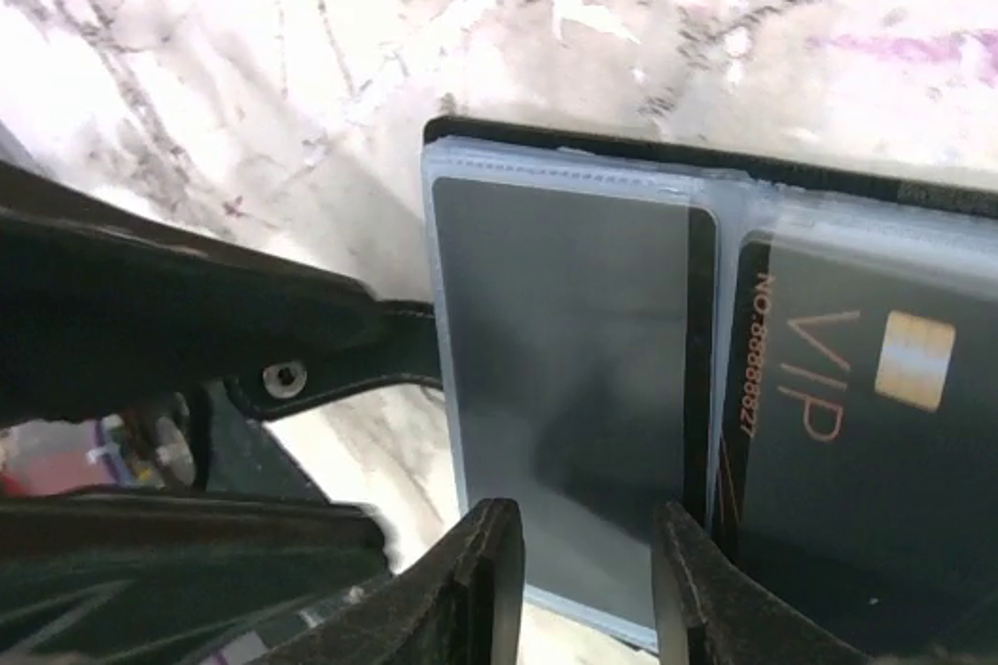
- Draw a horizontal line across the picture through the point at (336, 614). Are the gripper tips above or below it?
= Above.
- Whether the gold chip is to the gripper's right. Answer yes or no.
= Yes.
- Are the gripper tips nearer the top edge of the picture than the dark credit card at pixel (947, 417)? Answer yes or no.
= No.
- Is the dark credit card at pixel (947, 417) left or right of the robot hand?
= right
